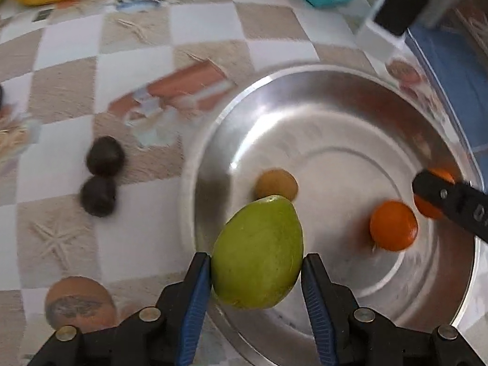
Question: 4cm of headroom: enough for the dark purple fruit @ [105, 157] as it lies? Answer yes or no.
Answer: Yes.

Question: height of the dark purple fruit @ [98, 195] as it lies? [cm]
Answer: 1.9cm.

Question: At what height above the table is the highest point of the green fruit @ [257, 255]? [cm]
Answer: 7.5cm.

